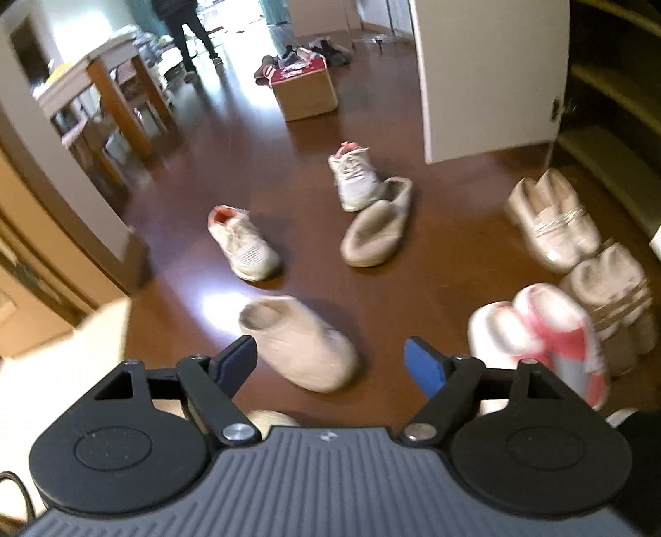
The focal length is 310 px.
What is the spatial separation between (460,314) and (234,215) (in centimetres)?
55.8

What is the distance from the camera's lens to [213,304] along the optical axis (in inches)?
27.64

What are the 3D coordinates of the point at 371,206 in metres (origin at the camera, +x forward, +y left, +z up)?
(0.643, -0.085, 0.136)

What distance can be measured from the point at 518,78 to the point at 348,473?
2.347 feet

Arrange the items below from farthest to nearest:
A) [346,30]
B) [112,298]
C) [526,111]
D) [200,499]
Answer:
1. [346,30]
2. [112,298]
3. [526,111]
4. [200,499]

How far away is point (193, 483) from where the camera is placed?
1.65 inches

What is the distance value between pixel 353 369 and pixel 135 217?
1.191 meters

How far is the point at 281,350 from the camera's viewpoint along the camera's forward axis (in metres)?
0.525

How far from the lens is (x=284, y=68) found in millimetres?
1141

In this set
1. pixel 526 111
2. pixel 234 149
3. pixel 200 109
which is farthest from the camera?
pixel 200 109

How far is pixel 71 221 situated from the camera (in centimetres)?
56.3

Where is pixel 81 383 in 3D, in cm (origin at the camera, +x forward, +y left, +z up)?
(66.5, 77.0, -34.9)

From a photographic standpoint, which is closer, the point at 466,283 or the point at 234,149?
the point at 466,283

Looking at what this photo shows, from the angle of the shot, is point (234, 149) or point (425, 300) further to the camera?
point (234, 149)

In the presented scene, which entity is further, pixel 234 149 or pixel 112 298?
pixel 234 149

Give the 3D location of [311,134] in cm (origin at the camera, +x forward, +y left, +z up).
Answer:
(105.8, 7.2, 49.8)

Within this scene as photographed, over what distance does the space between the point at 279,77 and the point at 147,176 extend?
898 millimetres

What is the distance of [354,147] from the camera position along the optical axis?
0.745 metres

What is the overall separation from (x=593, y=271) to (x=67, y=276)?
1.205m

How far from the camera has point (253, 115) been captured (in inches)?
54.55

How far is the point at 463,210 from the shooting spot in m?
0.652

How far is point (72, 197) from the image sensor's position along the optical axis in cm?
58.4

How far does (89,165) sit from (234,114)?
0.840 meters
